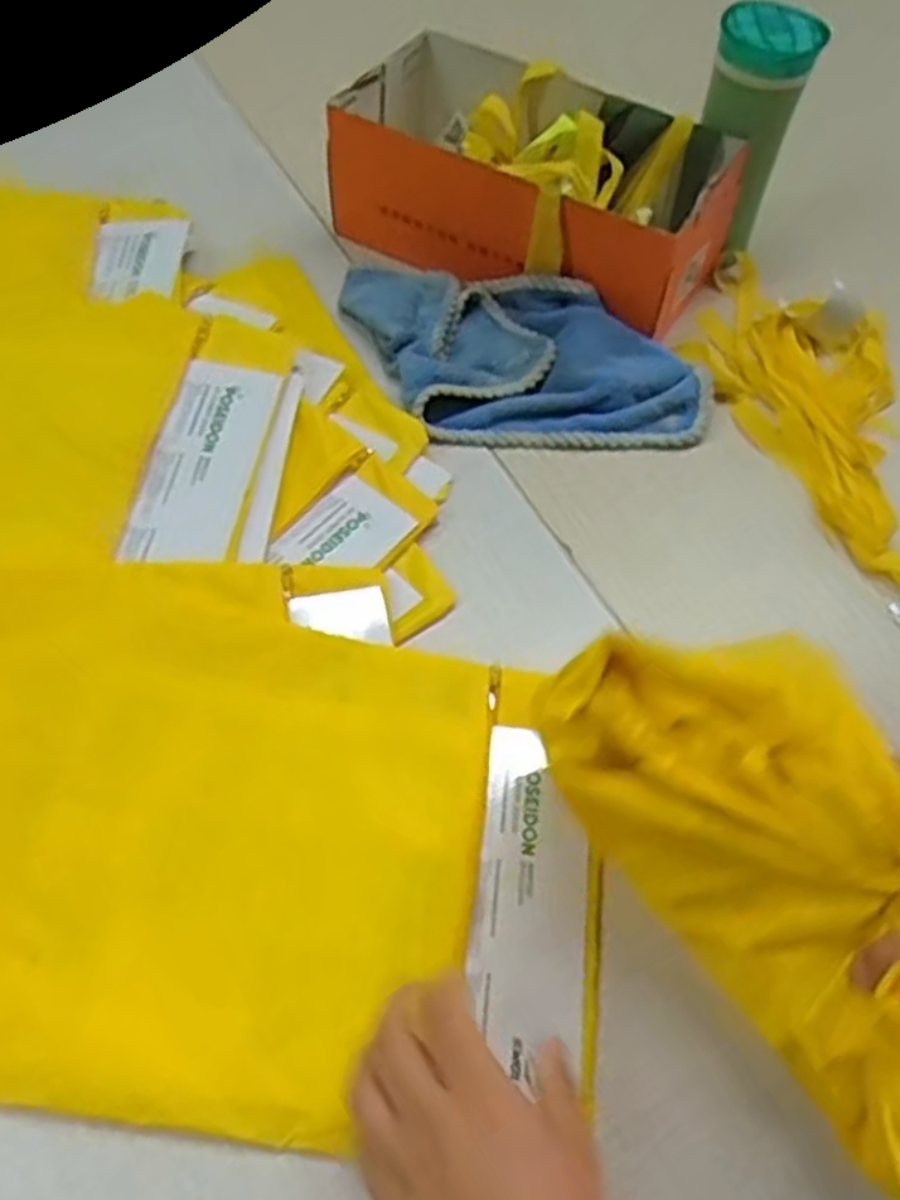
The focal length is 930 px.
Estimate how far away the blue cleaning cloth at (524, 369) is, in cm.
70.5
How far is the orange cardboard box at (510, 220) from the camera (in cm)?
75.7
